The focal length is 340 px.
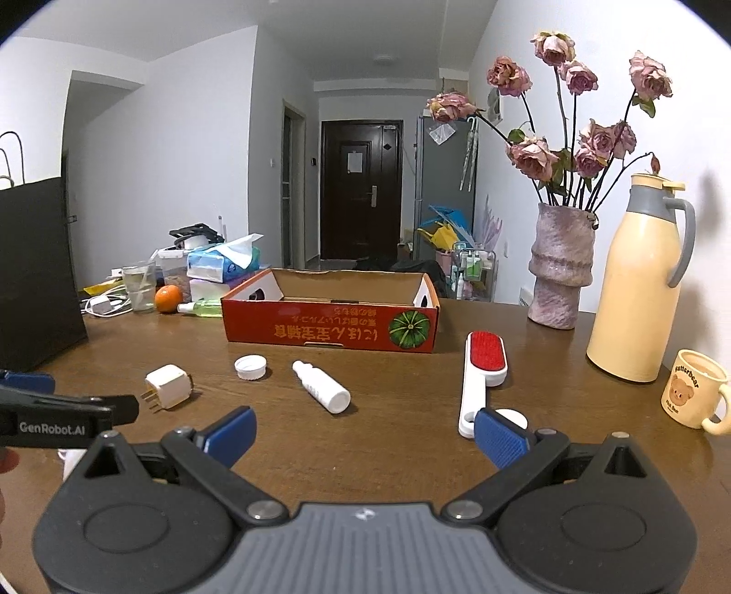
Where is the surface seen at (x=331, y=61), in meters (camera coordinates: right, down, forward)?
(-0.433, -3.235, 3.145)

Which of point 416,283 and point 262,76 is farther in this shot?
point 262,76

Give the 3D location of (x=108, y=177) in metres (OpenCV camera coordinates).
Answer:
(-2.842, -1.668, 2.644)

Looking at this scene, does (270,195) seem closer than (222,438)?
No

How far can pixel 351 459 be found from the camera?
0.951 ft

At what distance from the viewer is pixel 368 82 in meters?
3.745

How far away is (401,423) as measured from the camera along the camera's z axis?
1.115ft

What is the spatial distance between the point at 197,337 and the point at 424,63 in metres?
4.191

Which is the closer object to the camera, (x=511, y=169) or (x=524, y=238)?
(x=524, y=238)

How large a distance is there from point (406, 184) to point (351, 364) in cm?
456.9

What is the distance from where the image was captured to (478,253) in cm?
203.9

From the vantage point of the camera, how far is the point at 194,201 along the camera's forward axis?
2686 millimetres

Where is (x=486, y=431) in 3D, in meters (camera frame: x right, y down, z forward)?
(0.047, 0.040, 0.123)

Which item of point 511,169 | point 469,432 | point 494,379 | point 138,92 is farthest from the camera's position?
point 138,92

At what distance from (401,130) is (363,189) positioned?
102.9 centimetres

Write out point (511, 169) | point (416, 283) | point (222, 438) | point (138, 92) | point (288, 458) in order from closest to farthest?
point (222, 438)
point (288, 458)
point (416, 283)
point (511, 169)
point (138, 92)

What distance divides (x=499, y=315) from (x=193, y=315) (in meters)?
0.621

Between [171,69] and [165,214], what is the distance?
1569mm

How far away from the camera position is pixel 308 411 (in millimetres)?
356

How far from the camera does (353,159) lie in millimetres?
4415

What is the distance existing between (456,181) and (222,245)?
8.974 ft

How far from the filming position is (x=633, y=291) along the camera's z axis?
375 mm

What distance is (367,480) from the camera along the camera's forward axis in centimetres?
26.5
